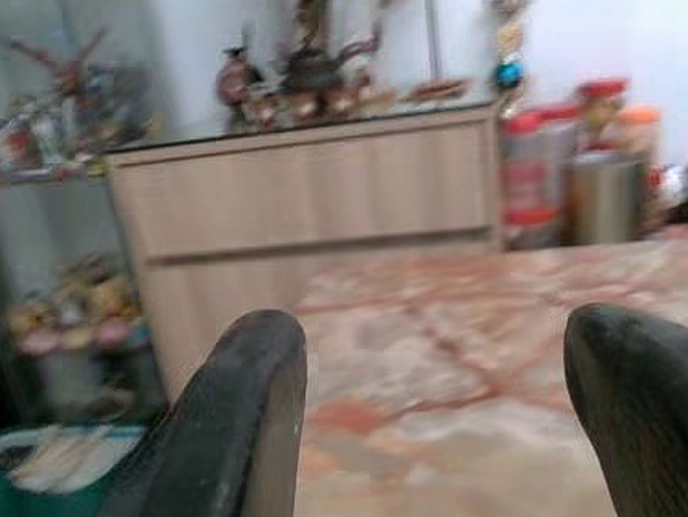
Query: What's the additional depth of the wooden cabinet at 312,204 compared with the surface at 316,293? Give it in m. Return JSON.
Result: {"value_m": 0.19}
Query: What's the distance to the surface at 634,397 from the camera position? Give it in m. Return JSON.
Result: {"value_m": 0.08}
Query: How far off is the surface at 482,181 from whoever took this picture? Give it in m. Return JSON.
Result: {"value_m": 0.90}
